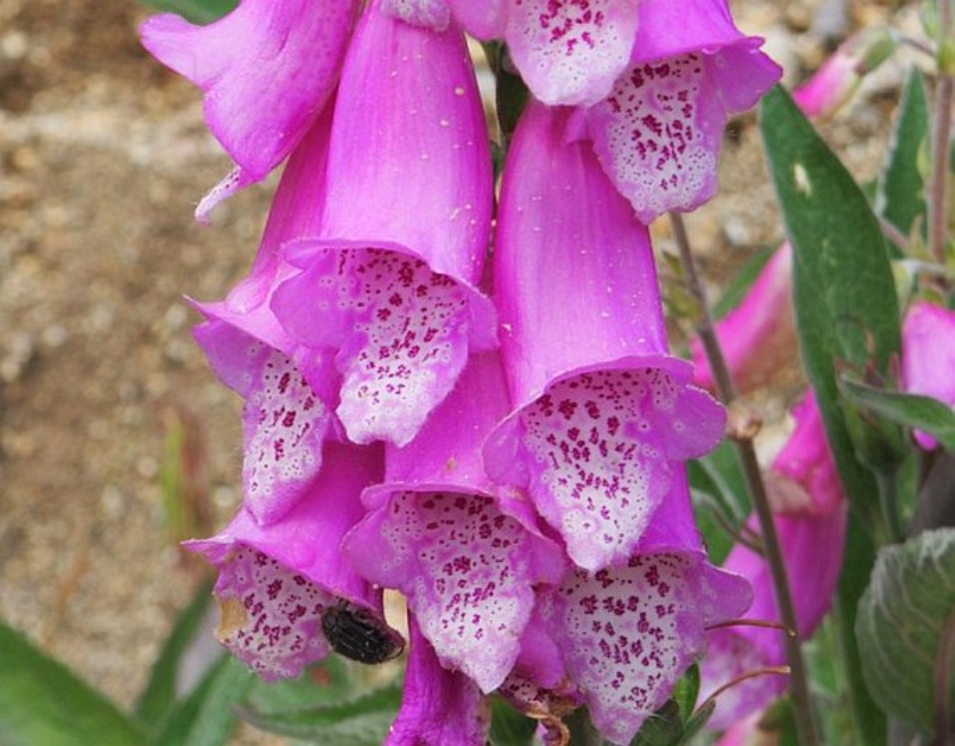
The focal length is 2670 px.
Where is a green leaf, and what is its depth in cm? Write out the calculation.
Pixel: (833, 279)
Edges: (778, 87), (879, 526)
Size in the image = √((879 - 778)² + (526 - 87)²) = 450 px
Physical size ≈ 6.0 cm
Distance from the camera = focal length · physical size / size in the image = 2670 · 6.0 / 450 = 35.6 cm
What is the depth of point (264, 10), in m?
0.28
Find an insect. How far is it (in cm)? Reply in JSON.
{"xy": [360, 635], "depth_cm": 27.9}
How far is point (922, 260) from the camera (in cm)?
36.4
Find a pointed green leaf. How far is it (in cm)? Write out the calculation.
Pixel: (906, 159)
Edges: (902, 234), (916, 67)
Size in the image = √((916 - 902)² + (234 - 67)²) = 168 px
Physical size ≈ 2.6 cm
Distance from the camera = focal length · physical size / size in the image = 2670 · 2.6 / 168 = 41.3 cm
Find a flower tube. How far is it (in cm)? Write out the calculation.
Pixel: (584, 350)
Edges: (547, 108), (622, 559)
Size in the image = √((622 - 547)² + (559 - 108)²) = 457 px
Physical size ≈ 4.6 cm
Distance from the camera = focal length · physical size / size in the image = 2670 · 4.6 / 457 = 26.9 cm
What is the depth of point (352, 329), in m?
0.27
